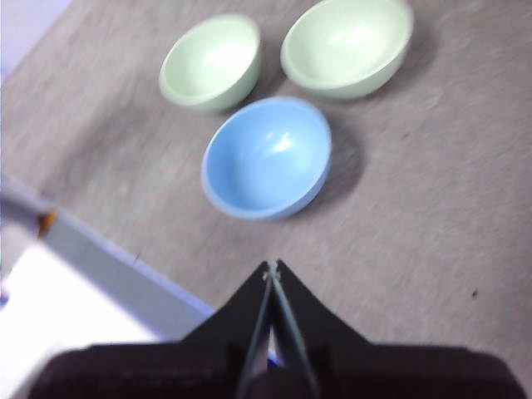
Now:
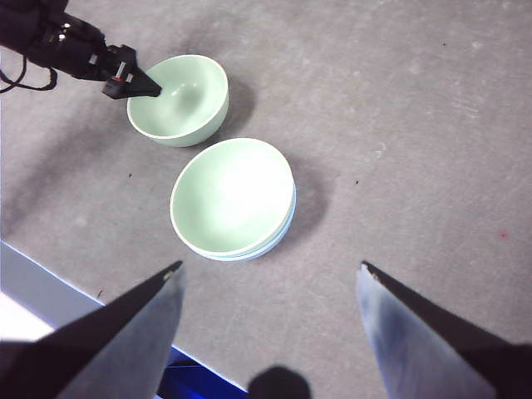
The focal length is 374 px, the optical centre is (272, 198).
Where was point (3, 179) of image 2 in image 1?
[58, 154]
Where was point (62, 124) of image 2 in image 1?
[110, 100]
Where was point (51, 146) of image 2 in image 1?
[99, 122]
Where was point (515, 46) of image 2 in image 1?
out of view
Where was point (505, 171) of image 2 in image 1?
out of view
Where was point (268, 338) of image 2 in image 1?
hidden
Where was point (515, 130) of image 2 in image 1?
out of view
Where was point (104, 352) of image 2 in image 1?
on the gripper
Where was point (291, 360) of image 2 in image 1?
hidden
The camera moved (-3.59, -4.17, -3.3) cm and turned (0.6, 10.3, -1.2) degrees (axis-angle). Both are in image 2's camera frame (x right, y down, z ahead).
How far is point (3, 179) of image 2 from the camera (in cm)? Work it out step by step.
In image 1: (58, 154)
Lens distortion: small
With the camera's turn undone = (58, 154) rotated by (-0.6, -10.3, 1.2) degrees = (-41, 147)
Disparity in x = -41 − 3 = -44 px
Pixels from centre = -41 − 272 = -313 px
Depth = (focal length × move right − pixels from centre × move ahead) ÷ disparity = (374 × (-3.59) − (-313) × (-3.3)) ÷ (-44) = (-1342.66 − 1032.9) ÷ (-44) = -2375.56 ÷ (-44) = 54.0 cm
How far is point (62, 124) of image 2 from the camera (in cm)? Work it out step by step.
In image 1: (110, 100)
Lens distortion: small
With the camera's turn undone = (110, 100) rotated by (-0.6, -10.3, 1.2) degrees = (25, 90)
Disparity in x = 25 − 62 = -37 px
Pixels from centre = 25 − 272 = -247 px
Depth = (focal length × move right − pixels from centre × move ahead) ÷ disparity = (374 × (-3.59) − (-247) × (-3.3)) ÷ (-37) = (-1342.66 − 815.1) ÷ (-37) = -2157.76 ÷ (-37) = 58.3 cm
